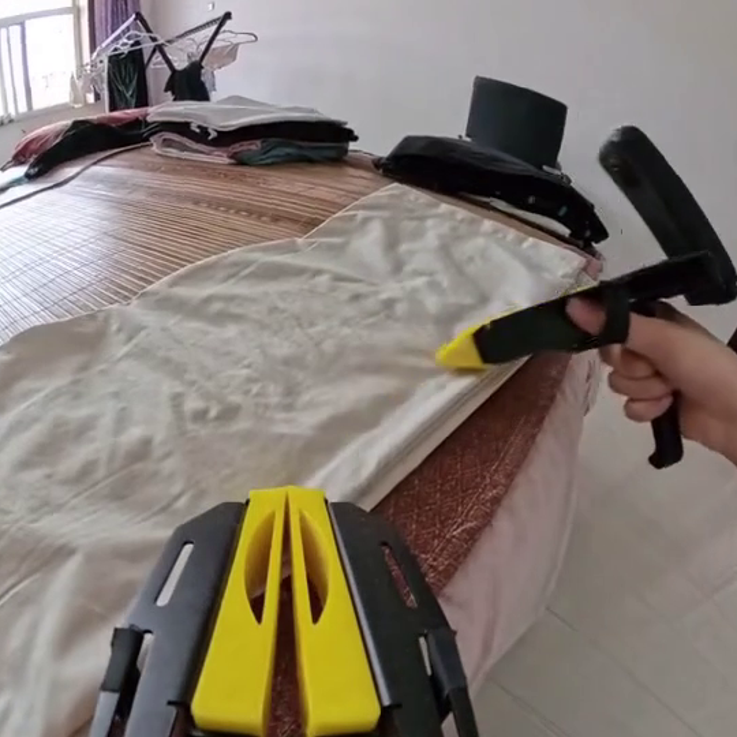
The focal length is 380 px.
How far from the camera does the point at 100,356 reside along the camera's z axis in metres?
0.268

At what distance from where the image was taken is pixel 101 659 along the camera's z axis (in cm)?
10.5

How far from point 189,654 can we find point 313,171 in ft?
3.311

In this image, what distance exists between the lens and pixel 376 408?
274 mm

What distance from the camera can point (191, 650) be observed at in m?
0.054

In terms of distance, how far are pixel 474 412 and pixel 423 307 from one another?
0.143m

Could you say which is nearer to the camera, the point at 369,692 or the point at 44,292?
the point at 369,692

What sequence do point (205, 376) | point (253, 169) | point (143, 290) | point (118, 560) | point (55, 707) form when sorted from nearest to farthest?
point (55, 707)
point (118, 560)
point (205, 376)
point (143, 290)
point (253, 169)

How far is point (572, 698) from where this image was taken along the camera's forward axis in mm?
775

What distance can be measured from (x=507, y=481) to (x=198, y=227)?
534mm

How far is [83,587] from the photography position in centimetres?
12.8

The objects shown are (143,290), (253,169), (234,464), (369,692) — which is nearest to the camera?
(369,692)

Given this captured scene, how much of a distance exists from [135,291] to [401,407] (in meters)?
0.308

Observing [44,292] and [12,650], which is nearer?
[12,650]

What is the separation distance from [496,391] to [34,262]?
621 millimetres

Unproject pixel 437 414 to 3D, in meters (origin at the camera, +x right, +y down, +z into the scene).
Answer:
(0.051, 0.032, 0.286)

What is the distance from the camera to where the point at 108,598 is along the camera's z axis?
128 millimetres

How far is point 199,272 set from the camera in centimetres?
39.9

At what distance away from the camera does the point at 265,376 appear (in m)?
0.283

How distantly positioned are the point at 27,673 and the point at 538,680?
1204 mm

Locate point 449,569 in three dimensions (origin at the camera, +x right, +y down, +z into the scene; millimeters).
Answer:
(51, 109, 199)

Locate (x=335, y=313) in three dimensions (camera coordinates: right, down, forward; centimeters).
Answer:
(-3.0, -5.3, 37.3)

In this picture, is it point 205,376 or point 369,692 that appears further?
point 205,376
